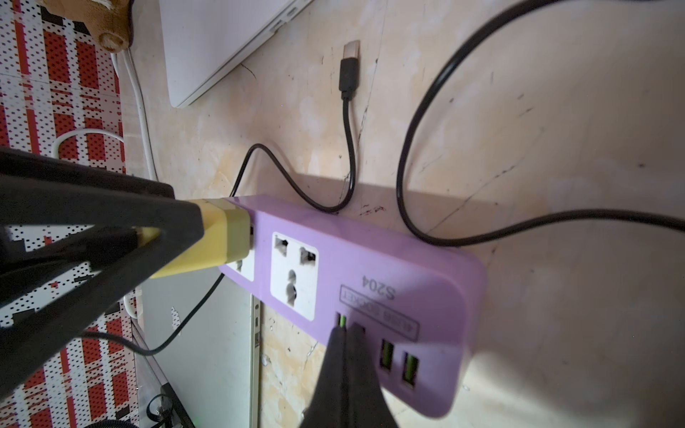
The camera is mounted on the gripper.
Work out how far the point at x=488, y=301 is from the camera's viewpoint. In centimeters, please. 9.6
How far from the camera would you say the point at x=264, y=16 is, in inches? 5.6
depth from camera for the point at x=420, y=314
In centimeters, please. 8.1
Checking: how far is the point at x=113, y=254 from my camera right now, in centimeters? 9.7
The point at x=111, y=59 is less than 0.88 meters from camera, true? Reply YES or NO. YES.
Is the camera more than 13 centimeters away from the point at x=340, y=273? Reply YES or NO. NO.
